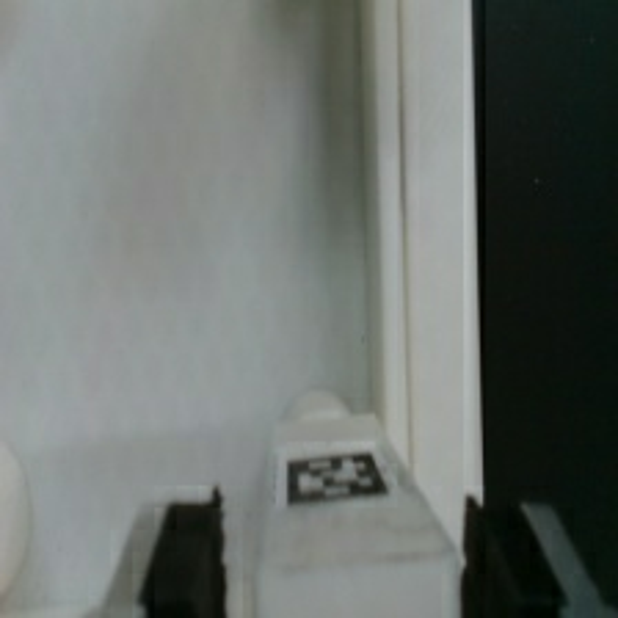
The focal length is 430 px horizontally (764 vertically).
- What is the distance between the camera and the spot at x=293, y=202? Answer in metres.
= 0.148
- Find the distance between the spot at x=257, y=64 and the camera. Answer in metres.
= 0.147
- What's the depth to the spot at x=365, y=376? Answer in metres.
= 0.149
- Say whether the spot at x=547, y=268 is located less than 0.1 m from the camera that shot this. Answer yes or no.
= No.
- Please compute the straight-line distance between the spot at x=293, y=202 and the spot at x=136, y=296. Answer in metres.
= 0.055
